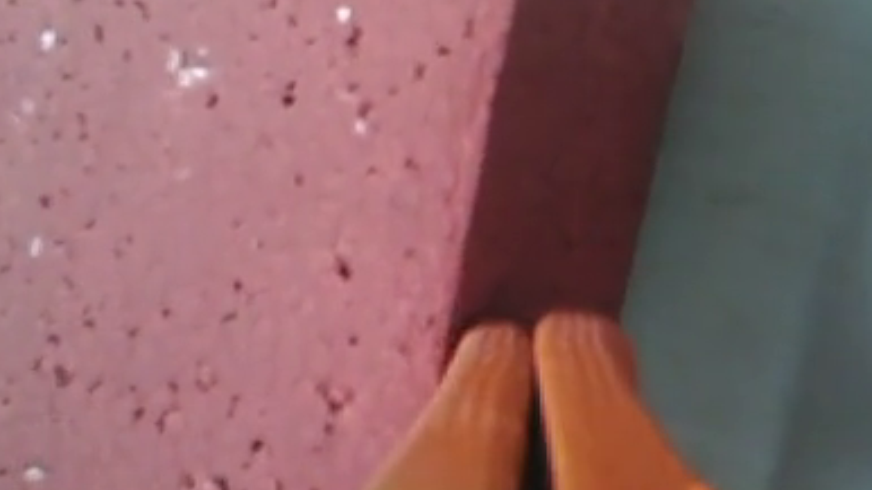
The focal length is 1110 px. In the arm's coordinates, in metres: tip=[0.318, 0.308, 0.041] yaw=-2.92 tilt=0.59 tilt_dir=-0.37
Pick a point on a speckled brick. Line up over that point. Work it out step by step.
Speckled brick: pixel (258, 7)
Spot straight below the gripper: (705, 311)
Error right in the picture ≈ -0.032 m
Error up in the picture ≈ 0.042 m
Picture right, in the arm's axes = (cos(yaw), sin(yaw)) = (cos(-2.92), sin(-2.92)) = (-0.976, -0.220)
Picture up, in the arm's axes = (-sin(yaw), cos(yaw)) = (0.220, -0.976)
Move = error right × picture right + error up × picture up = -0.032 × (-0.976, -0.220) + 0.042 × (0.220, -0.976) = (0.040, -0.034) m
Target = tip + move = (0.318, 0.308) + (0.040, -0.034) = (0.358, 0.274) m
Length of the move = √(0.040² + (-0.034)²) = 0.052 m
Lined up before the move (within 0.02 m)? 0.052 ≥ 0.02, so no
